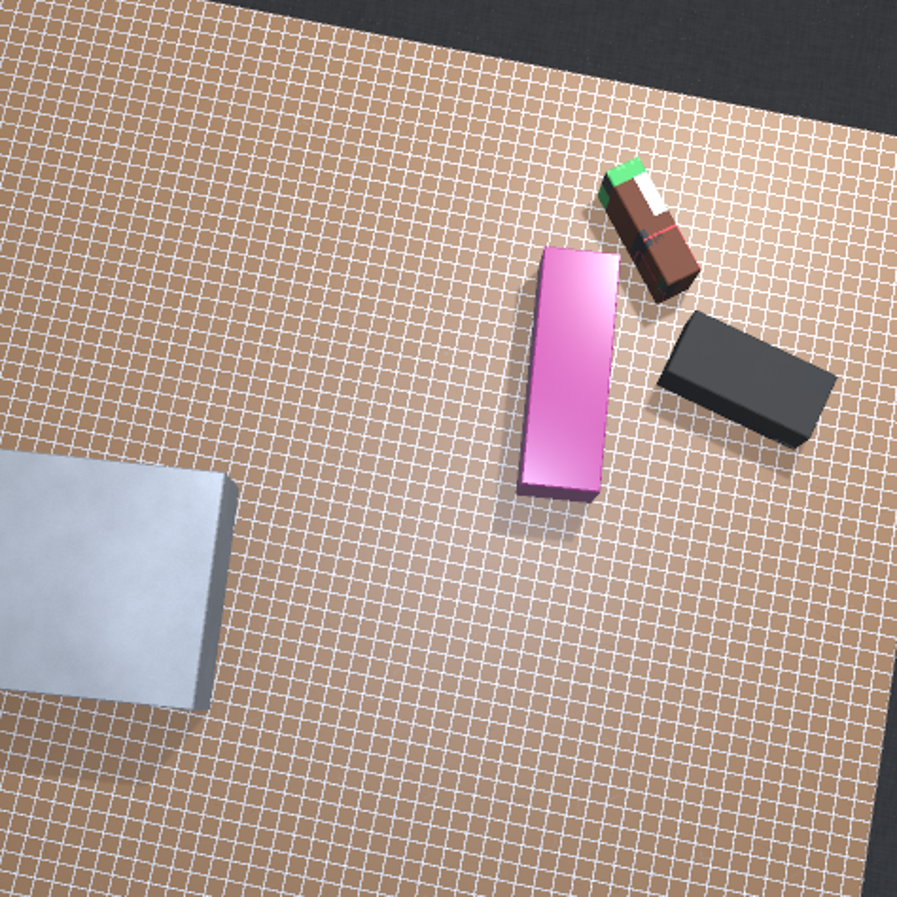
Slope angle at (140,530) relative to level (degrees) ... 0
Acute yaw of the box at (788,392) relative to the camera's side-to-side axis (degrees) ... 26
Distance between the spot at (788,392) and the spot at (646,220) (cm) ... 12.5
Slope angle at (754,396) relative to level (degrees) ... 1
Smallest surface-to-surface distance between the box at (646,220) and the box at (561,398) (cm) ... 1.6
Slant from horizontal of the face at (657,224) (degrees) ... 0
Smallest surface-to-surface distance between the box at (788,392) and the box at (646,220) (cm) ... 1.8
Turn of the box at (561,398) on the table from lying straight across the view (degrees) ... 84
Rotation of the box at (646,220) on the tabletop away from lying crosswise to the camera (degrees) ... 64
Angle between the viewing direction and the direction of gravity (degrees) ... 11
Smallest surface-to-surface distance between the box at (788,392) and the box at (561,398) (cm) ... 3.2
